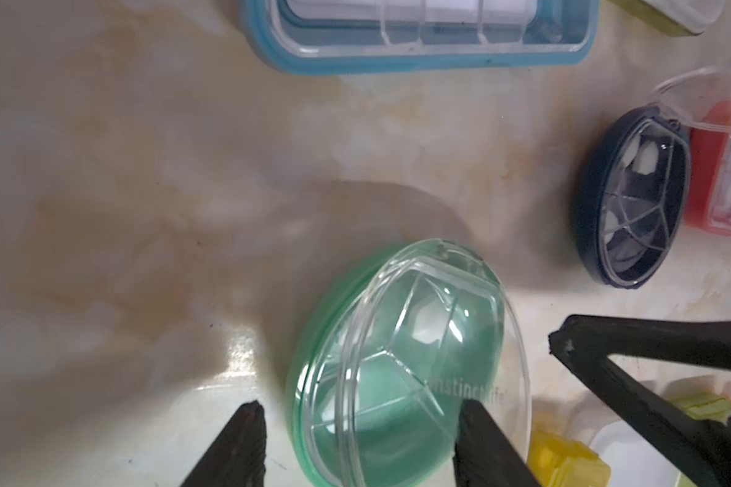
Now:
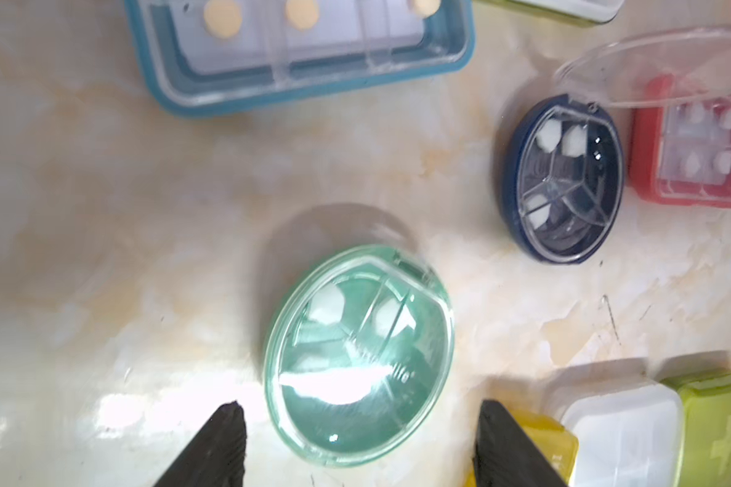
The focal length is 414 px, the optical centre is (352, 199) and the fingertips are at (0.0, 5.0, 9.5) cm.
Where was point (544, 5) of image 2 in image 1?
[653, 3]
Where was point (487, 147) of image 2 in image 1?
[567, 154]
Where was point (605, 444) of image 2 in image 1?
[628, 472]
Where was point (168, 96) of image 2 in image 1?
[277, 38]
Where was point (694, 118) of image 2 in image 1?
out of view
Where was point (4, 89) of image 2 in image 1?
out of view
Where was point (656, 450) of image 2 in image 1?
[662, 475]
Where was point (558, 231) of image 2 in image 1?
[616, 251]
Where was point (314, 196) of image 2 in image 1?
[397, 189]
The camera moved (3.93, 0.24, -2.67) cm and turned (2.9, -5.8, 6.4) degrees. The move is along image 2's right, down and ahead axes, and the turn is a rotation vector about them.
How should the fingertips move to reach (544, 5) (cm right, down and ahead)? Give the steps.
Same point in image 1: (653, 3)
Lens distortion: small
Corrected for the turn = (653, 3) rotated by (-2.9, 5.8, -6.4) degrees = (688, -23)
Disparity in x = 688 − 544 = 144 px
Pixels from centre = 688 − 352 = 336 px
Depth = (focal length × move right − pixels from centre × move ahead) / disparity = (414 × 3.93 − 336 × (-2.67)) / 144 = (1627.02 − (-897.12)) / 144 = 2524.14 / 144 = 17.5 cm
Right of the camera ≈ 8.1 cm
Down from the camera ≈ -7.7 cm
Offset = (right, down, depth) − fingertips = (8.1, -7.7, 17.5) − (0.0, 5.0, 9.5) = (8.1, -12.7, 8.0) cm
Between the fingers? no
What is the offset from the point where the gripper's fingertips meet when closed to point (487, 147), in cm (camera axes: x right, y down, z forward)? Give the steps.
Same point in image 1: (567, 154)
Lens distortion: small
Corrected for the turn = (567, 154) rotated by (-2.9, 5.8, -6.4) degrees = (616, 146)
Disparity in x = 616 − 487 = 129 px
Pixels from centre = 616 − 352 = 264 px
Depth = (focal length × move right − pixels from centre × move ahead) / disparity = (414 × 3.93 − 264 × (-2.67)) / 129 = (1627.02 − (-704.88)) / 129 = 2331.9 / 129 = 18.1 cm
Right of the camera ≈ 5.9 cm
Down from the camera ≈ -2.1 cm
Offset = (right, down, depth) − fingertips = (5.9, -2.1, 18.1) − (0.0, 5.0, 9.5) = (5.9, -7.1, 8.6) cm
Between the fingers? no
